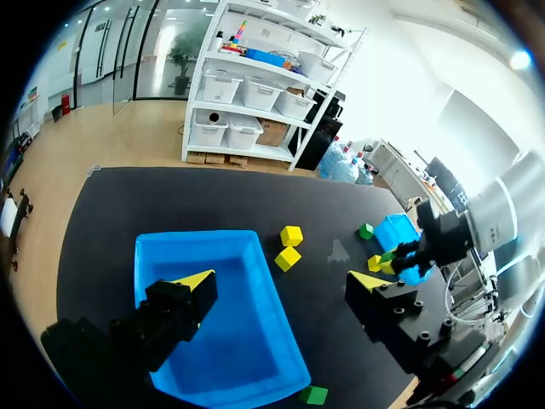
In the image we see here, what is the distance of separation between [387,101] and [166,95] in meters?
3.564

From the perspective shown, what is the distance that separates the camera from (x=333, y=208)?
0.496m

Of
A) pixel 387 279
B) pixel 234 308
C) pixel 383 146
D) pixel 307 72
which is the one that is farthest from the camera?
pixel 383 146

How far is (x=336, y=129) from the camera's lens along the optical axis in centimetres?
169.6

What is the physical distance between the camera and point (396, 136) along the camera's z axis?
270.9 centimetres

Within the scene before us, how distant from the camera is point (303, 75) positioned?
1193mm

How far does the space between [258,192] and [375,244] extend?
0.362 m

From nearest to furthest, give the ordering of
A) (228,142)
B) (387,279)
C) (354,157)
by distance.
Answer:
(387,279), (228,142), (354,157)

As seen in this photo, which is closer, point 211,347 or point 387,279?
point 211,347

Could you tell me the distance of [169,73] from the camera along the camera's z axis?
5.777 feet

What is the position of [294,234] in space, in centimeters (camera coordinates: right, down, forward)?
(2.6, 5.0, 33.7)

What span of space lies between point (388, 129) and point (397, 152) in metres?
0.555

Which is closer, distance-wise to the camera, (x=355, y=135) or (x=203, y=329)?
(x=203, y=329)

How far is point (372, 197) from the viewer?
0.674m

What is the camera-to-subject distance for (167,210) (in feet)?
0.948

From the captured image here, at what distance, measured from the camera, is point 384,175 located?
298.7cm

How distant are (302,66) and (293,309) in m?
1.693

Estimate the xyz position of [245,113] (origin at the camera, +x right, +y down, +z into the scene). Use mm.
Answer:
(-276, -743, 1255)

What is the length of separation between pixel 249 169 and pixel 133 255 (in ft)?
4.938

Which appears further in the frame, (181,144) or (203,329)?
(181,144)

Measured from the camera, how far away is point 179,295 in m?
0.063

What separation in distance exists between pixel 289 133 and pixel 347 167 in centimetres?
72.7

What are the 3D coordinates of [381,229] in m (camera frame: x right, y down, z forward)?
(0.298, 0.063, 0.466)
